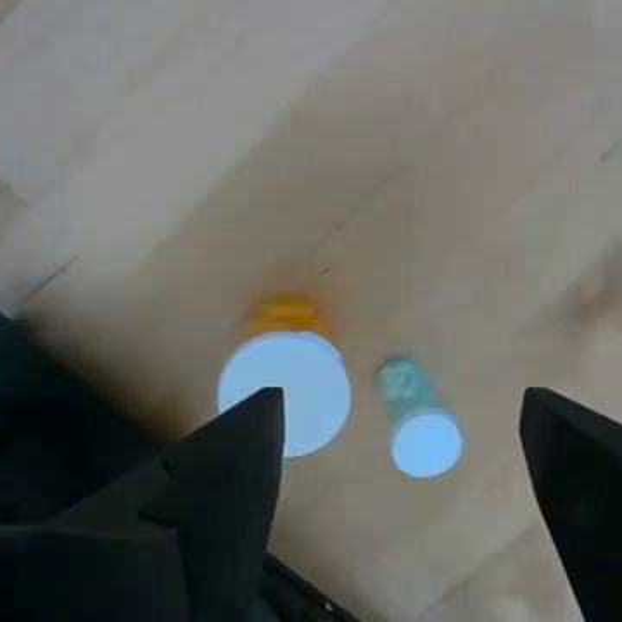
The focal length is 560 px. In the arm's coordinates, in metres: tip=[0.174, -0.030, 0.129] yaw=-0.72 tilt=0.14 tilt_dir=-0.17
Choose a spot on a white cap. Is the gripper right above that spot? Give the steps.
White cap: pixel (289, 361)
Going straight down, the gripper lands at: (334, 272)
Offset right in the picture ~ -0.021 m
Offset up in the picture ~ -0.018 m
Picture right, in the arm's axes = (cos(yaw), sin(yaw)) = (cos(-0.72), sin(-0.72)) = (0.752, -0.659)
Picture up, in the arm's axes = (-sin(yaw), cos(yaw)) = (0.659, 0.752)
Move = offset right * picture right + offset up * picture up = -0.021 * (0.752, -0.659) + (-0.018) * (0.659, 0.752) = (-0.028, 0.000) m
Target = tip + move = (0.174, -0.030) + (-0.028, 0.000) = (0.146, -0.030) m
Length of the move = sqrt((-0.028)**2 + 0.000**2) = 0.028 m
Lined up (within 0.02 m)? 0.028 >= 0.02, so no
